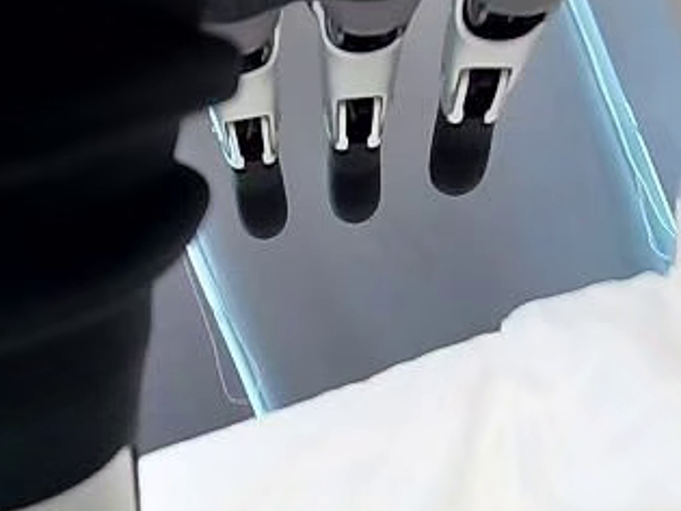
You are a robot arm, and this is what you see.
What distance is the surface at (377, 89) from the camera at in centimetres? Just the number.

18.0

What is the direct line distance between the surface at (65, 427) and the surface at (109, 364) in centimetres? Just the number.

0.8

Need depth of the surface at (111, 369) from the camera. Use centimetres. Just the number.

6.7

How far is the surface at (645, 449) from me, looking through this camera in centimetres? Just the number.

34.9

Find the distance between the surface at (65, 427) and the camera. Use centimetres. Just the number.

6.5

